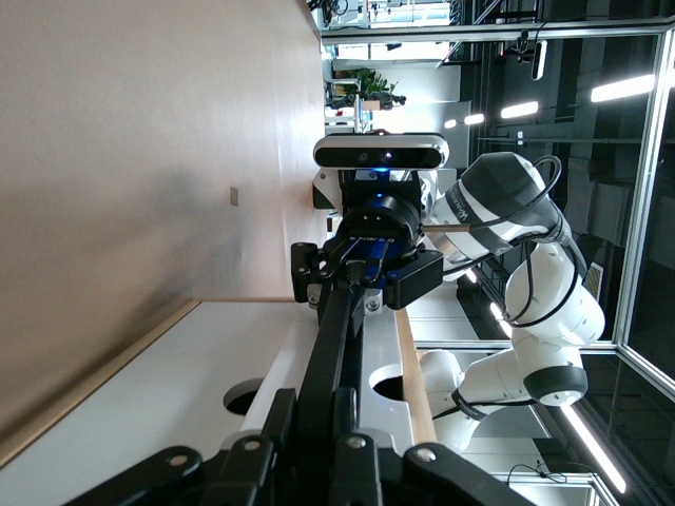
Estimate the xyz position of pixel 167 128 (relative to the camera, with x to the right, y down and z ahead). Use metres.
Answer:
(-0.151, -0.113, 0.353)

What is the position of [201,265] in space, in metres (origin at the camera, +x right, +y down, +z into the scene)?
(-0.146, 0.008, 0.430)

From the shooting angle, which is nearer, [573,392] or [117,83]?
[117,83]

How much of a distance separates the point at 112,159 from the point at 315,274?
0.534 feet

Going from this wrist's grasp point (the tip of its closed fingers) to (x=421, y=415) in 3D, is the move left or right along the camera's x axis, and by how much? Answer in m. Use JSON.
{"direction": "right", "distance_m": 0.051}

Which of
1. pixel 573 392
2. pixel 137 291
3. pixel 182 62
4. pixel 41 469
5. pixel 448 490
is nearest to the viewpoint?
pixel 448 490

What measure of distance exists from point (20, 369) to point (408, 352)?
21.7 centimetres

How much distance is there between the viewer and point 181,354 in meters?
0.290

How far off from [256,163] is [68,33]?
0.399m

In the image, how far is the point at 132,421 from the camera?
218 millimetres

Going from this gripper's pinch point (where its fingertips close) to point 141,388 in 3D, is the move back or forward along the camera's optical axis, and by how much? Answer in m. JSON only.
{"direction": "forward", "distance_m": 0.084}

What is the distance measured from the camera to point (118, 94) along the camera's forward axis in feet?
0.935

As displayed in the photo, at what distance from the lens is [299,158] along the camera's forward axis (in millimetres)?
999

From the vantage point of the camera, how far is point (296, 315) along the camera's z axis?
0.340 metres

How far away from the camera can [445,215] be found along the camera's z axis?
19.39 inches

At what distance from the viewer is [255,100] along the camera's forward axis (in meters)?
0.628

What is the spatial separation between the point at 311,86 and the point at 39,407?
1.169 m

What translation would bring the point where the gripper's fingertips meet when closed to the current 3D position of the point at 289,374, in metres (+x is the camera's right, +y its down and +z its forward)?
(-0.019, 0.005, 0.071)

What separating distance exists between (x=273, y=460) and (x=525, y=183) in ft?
1.384

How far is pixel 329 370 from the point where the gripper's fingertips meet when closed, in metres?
0.017

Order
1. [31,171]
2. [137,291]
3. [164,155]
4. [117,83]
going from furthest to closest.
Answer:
[164,155]
[137,291]
[117,83]
[31,171]

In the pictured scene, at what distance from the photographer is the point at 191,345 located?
30.4 centimetres

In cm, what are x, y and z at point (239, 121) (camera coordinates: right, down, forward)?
(-13.6, -18.4, 55.1)

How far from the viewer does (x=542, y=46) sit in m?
1.294

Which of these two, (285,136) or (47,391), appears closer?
(47,391)

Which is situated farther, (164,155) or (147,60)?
(164,155)

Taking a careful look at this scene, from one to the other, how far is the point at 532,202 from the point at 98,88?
41.2 cm
